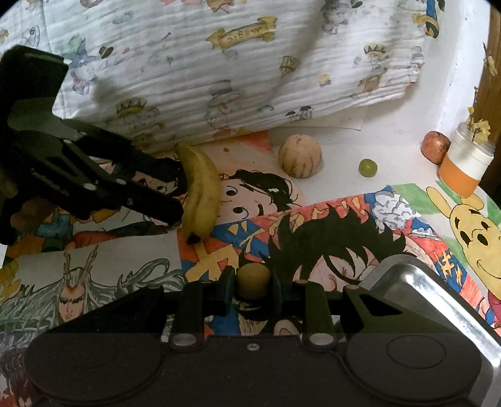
Which one, the reddish fruit at (435, 147) or the banana at (200, 194), is not the leftmost of the two?
Answer: the reddish fruit
When the striped round fruit at (300, 156) is spotted after the reddish fruit at (435, 147) during a straight side-to-side glance across the photo, toward which side, left or right, is the glance moving?
Answer: left
Would the centre of the photo get closer to the green grape at (367, 167) if the green grape at (367, 167) were nudged slightly leftward?
Answer: yes
Reading the photo left to right like a line of English text, do you come to the steel tray at (416, 282) after or before the photo's centre?
Answer: after
If the steel tray at (416, 282) must end up exactly halfway across the photo, which way does it travel, right or left?
Answer: left
Which direction, right or left, in the image should the green grape at (367, 167) be carried to place it onto the banana at (200, 194)?
Answer: left
